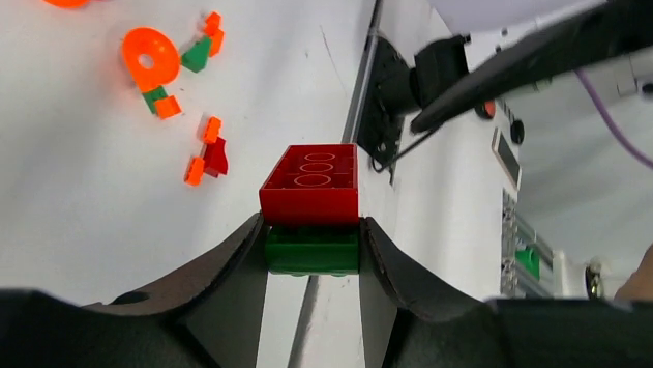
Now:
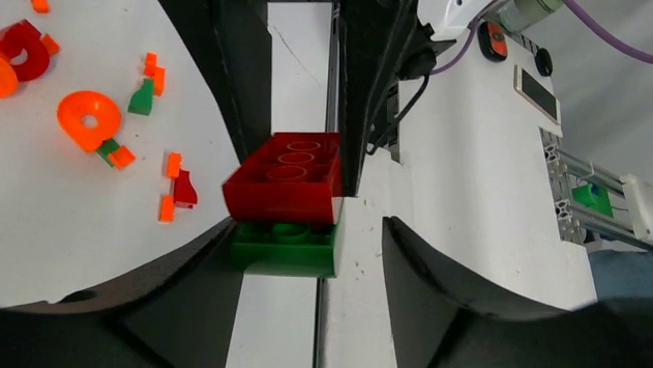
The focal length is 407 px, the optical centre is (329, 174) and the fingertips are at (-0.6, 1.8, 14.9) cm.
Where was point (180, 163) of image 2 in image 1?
[219, 130]
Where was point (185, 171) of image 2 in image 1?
[222, 139]
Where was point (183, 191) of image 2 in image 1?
[216, 158]
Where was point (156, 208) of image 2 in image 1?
[185, 168]
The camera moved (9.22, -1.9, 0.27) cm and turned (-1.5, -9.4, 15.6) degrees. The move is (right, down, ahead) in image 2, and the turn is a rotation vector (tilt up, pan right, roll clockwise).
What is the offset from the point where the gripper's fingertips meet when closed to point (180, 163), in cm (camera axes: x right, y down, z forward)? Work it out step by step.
Match in image 1: (219, 130)
Lens distortion: small
Without the rotation = (219, 130) rotated by (1.5, 9.4, -15.6) degrees = (278, 142)
Shift in x = 278 - 180 = 98 px
Pixels from centre = 278 - 329 = -51 px
Depth = (focal length * move right - pixels from centre * move ahead) / shift = (407 * 9.22 - (-51) * 0.27) / 98 = (3752.54 - (-13.77)) / 98 = 3766.31 / 98 = 38.4 cm
Right of the camera: about -14.2 cm
Down from the camera: about -1.1 cm
From the fingertips = (right, down, depth) - fingertips = (-14.2, -1.1, 38.4) - (-0.6, 1.8, 14.9) = (-13.6, -2.9, 23.5) cm
Between the fingers? no
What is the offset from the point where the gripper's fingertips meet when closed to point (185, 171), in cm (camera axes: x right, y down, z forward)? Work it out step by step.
Match in image 1: (222, 139)
Lens distortion: small
Without the rotation = (222, 139) rotated by (1.5, 9.4, -15.6) degrees = (283, 150)
Shift in x = 283 - 185 = 98 px
Pixels from centre = 283 - 329 = -46 px
Depth = (focal length * move right - pixels from centre * move ahead) / shift = (407 * 9.22 - (-46) * 0.27) / 98 = (3752.54 - (-12.42)) / 98 = 3764.96 / 98 = 38.4 cm
Right of the camera = (x - centre x) * depth / focal length = (185 - 329) * 38.4 / 407 = -13.6 cm
Down from the camera = (y - centre y) * depth / focal length = (171 - 174) * 38.4 / 407 = -0.3 cm
From the fingertips = (right, down, depth) - fingertips = (-13.6, -0.3, 38.4) - (-0.6, 1.8, 14.9) = (-13.0, -2.1, 23.5) cm
Between the fingers? no
